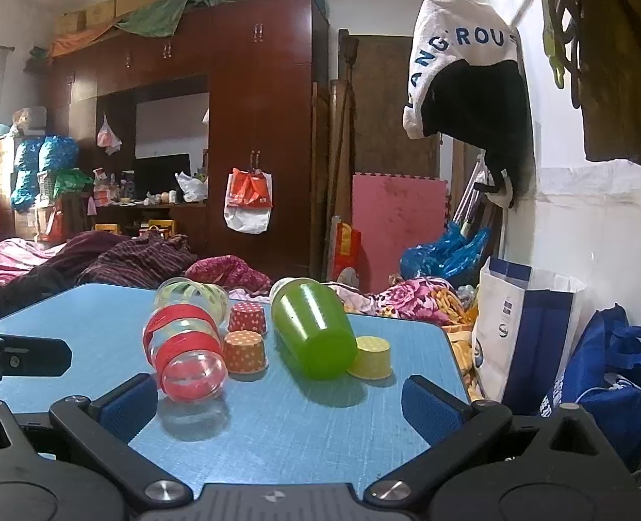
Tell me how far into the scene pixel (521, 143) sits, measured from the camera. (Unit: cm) approx. 94.9 cm
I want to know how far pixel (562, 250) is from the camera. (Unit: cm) approx. 66.8 cm
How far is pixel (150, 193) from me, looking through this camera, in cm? approx. 276.1 cm
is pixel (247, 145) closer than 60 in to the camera no
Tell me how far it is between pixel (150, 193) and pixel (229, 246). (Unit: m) approx. 0.906 m
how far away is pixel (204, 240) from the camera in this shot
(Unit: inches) approx. 97.6 in
